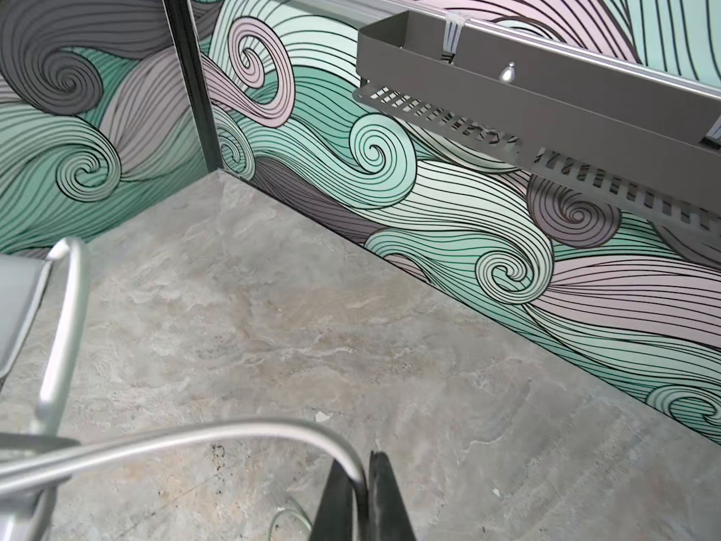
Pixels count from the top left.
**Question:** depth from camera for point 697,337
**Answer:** 46.7 cm

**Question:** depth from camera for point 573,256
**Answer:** 50.7 cm

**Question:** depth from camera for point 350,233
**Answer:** 74.7 cm

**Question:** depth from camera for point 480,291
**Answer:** 63.3 cm

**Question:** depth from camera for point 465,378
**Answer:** 54.3 cm

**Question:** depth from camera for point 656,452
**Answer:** 49.4 cm

